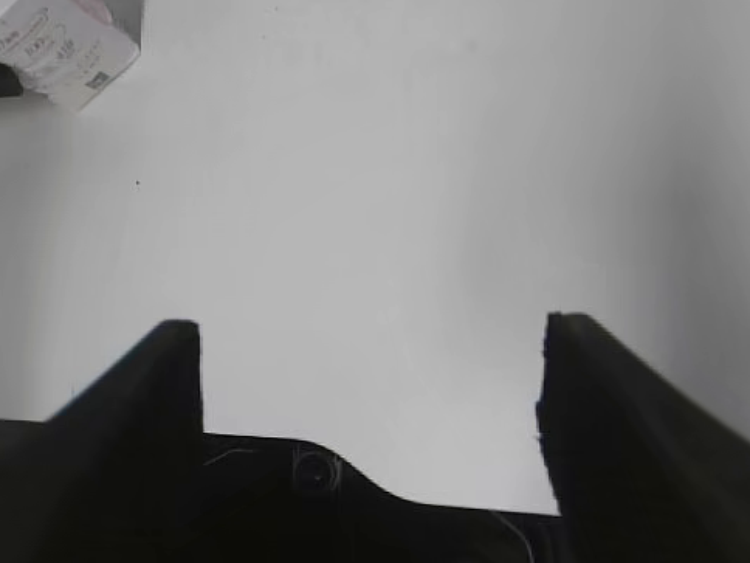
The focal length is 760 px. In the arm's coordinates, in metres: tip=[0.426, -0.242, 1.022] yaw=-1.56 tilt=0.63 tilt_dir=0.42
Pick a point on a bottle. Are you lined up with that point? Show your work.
Bottle: at (27, 11)
Spot straight below the gripper: (508, 338)
Gap right in the picture ≈ -0.195 m
Gap up in the picture ≈ 0.143 m
Picture right, in the arm's axes = (cos(yaw), sin(yaw)) = (cos(-1.56), sin(-1.56)) = (0.011, -1.000)
Picture up, in the arm's axes = (-sin(yaw), cos(yaw)) = (1.000, 0.011)
Move = gap right * picture right + gap up * picture up = -0.195 * (0.011, -1.000) + 0.143 * (1.000, 0.011) = (0.141, 0.197) m
Target = tip + move = (0.426, -0.242) + (0.141, 0.197) = (0.567, -0.045) m
Length of the move = sqrt(0.141^2 + 0.197^2) = 0.242 m
Lined up (within 0.02 m)? 0.242 >= 0.02, so no
